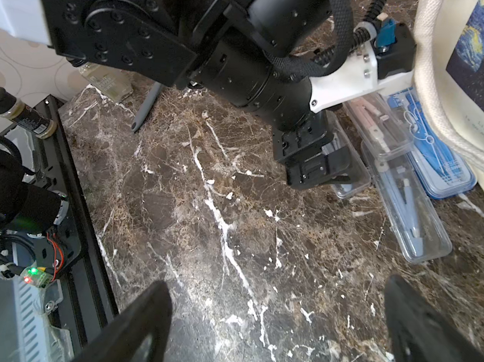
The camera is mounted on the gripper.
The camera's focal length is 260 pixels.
jaw tips to the blue-lidded case seen at (447,178) forward along the gripper's pointing direction ... 17.4 centimetres
lateral gap from the fingertips to the blue-lidded case seen at (447,178) ... right by 18.4 centimetres
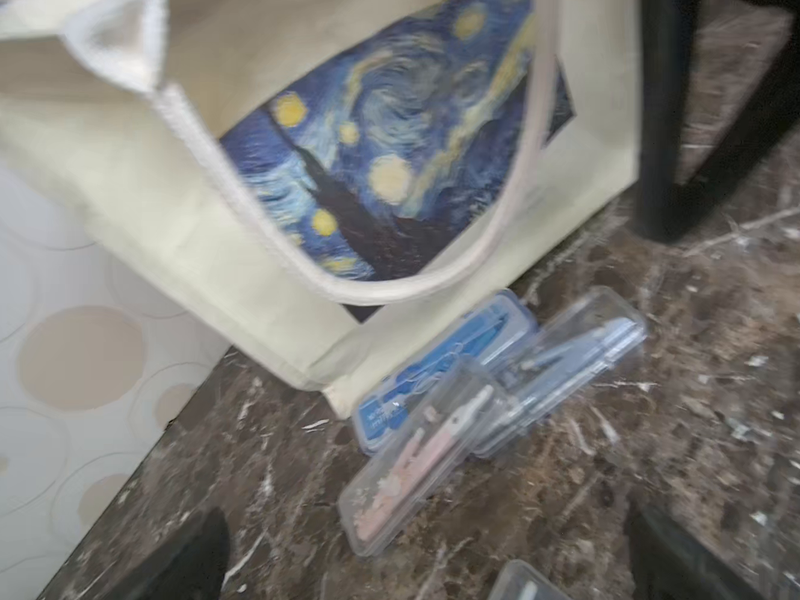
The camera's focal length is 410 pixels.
jaw tips to the canvas bag seen at (256,8) forward along the gripper's pointing direction ... 13.9 centimetres
lateral gap from the fingertips to the canvas bag seen at (256,8) ... left by 7.1 centimetres
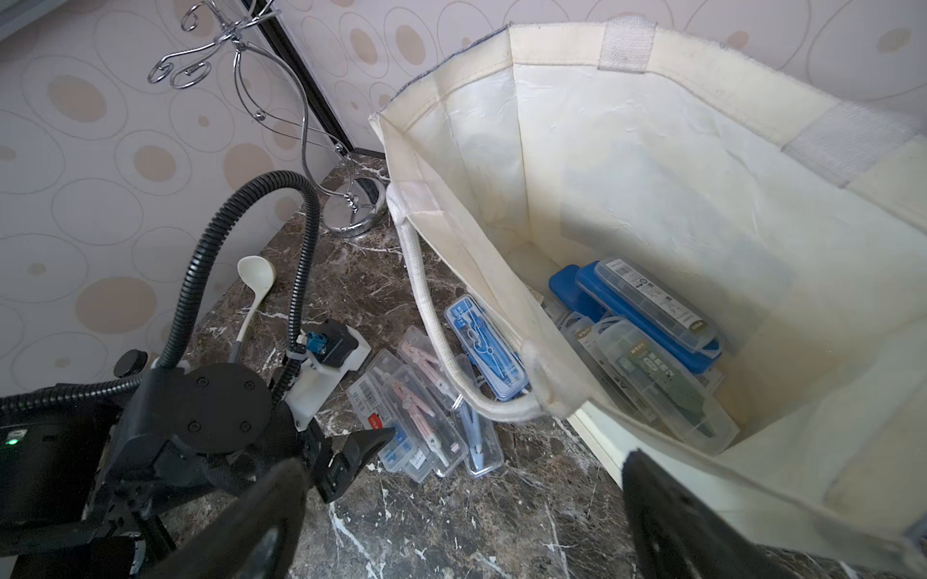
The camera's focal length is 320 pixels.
jaw tips to the blue-lidded case seen at (487,348) forward along the gripper's pointing direction ... 29.8 centimetres
lateral gap from the fingertips to the blue-lidded case seen at (487,348) ... right by 3.2 centimetres
